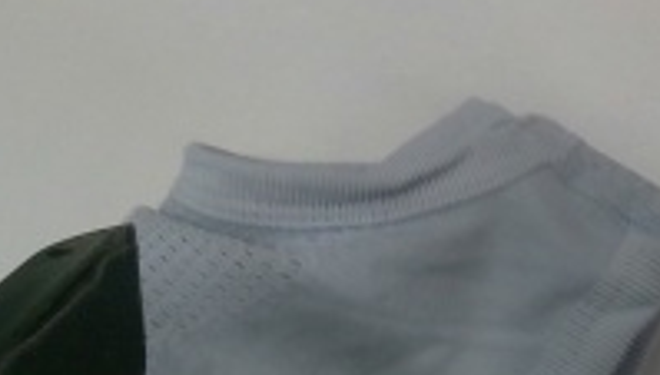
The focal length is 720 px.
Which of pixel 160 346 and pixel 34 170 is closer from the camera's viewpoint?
pixel 160 346

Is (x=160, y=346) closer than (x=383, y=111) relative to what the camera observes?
Yes

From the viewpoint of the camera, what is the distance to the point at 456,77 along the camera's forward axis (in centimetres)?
23.1

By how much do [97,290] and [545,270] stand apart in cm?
12.1

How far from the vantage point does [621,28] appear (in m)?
0.229

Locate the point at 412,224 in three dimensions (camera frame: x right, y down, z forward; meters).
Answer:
(0.021, 0.010, 0.185)

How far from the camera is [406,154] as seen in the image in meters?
0.194

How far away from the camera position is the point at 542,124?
7.43 inches

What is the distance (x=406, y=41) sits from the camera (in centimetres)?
24.4

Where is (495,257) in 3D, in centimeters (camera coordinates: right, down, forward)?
(4.1, 1.7, 17.7)

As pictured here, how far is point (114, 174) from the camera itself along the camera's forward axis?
23.7 cm

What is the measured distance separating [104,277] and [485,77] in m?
0.170

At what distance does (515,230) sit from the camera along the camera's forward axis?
17.9 cm

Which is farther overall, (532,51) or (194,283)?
(532,51)

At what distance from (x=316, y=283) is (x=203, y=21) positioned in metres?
0.129

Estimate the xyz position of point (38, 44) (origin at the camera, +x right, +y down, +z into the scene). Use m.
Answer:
(-0.111, -0.054, 0.284)

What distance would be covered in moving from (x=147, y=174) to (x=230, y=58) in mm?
53

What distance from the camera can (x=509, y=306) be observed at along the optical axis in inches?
6.75

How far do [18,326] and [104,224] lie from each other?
16.1cm

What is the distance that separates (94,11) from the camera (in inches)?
11.35

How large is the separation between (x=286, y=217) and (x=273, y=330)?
31 millimetres
